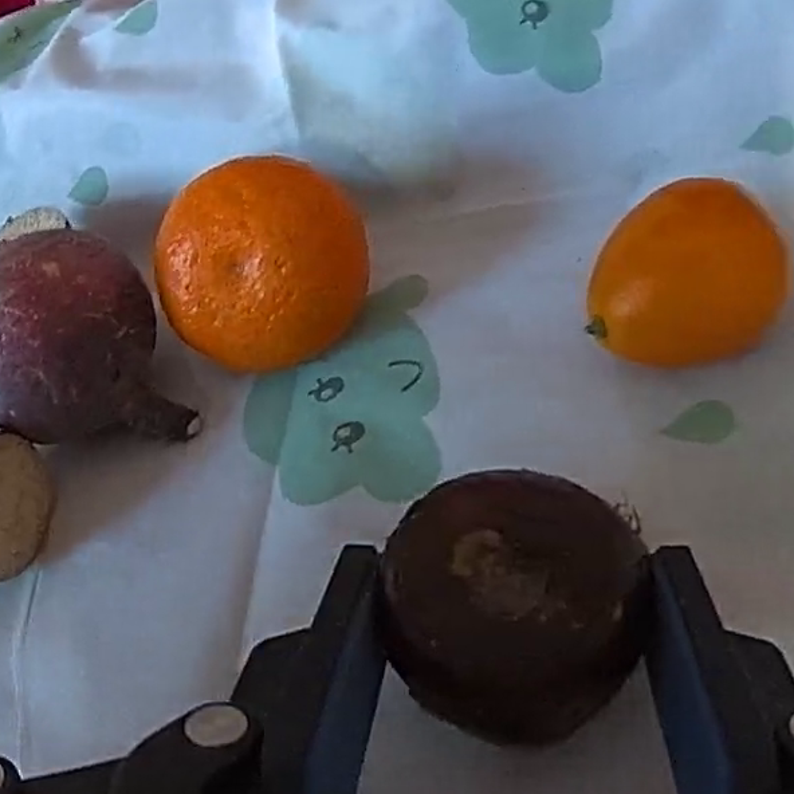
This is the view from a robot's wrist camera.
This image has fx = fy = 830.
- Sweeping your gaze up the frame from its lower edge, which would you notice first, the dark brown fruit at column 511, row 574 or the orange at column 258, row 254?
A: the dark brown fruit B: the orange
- A
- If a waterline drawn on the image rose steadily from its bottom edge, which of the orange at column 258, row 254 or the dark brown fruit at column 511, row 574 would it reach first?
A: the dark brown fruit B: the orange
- A
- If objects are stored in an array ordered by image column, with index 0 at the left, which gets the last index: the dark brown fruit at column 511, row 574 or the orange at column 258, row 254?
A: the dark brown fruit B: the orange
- A
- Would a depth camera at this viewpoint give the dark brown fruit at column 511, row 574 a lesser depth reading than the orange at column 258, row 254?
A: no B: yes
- B
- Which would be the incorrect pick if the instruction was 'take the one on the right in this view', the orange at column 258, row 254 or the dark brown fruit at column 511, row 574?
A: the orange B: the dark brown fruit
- A
